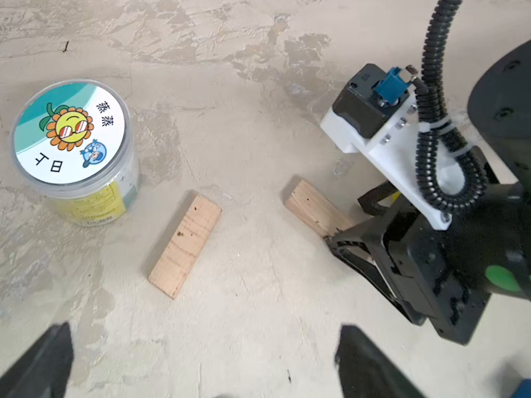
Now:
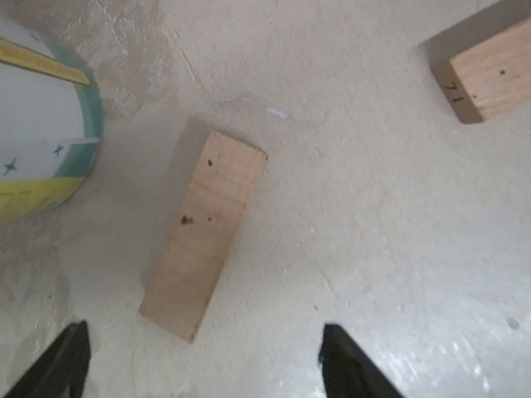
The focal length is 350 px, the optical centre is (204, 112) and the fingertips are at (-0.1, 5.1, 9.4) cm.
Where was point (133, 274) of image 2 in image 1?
[141, 268]
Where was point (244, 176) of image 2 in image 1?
[210, 217]
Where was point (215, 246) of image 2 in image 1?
[193, 249]
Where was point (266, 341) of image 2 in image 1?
[209, 310]
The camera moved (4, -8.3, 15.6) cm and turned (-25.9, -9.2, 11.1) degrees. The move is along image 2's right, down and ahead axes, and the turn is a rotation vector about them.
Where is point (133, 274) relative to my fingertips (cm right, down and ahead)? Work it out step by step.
Match in image 1: (141, 268)
Lens distortion: small
Corrected for the turn = (141, 268) rotated by (25.9, 9.2, -11.1) degrees = (215, 103)
Disparity in y = 103 - 274 = -171 px
Pixels from centre = 103 - 112 = -9 px
Depth = (focal length * move down - pixels from centre * move ahead) / disparity = (350 * (-8.3) - (-9) * 15.6) / (-171) = (-2905 - (-140.4)) / (-171) = -2764.6 / (-171) = 16.2 cm
Right of the camera ~ -3.3 cm
Down from the camera ~ 7.0 cm
From the fingertips = (right, down, depth) - fingertips = (-3.3, 7.0, 16.2) - (-0.1, 5.1, 9.4) = (-3.2, 1.9, 6.8) cm
Between the fingers? no
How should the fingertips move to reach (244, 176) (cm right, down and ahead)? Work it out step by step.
Match in image 1: (210, 217)
Lens distortion: small, but non-square pixels can throw off triangulation
Depth ~ 13.8 cm
Right of the camera = (x - centre x) * depth / focal length = (244 - 204) * 13.8 / 350 = 1.6 cm
Down from the camera = (y - centre y) * depth / focal length = (176 - 112) * 13.8 / 350 = 2.5 cm
From the fingertips = (right, down, depth) - fingertips = (1.6, 2.5, 13.8) - (-0.1, 5.1, 9.4) = (1.7, -2.6, 4.4) cm
Between the fingers? no
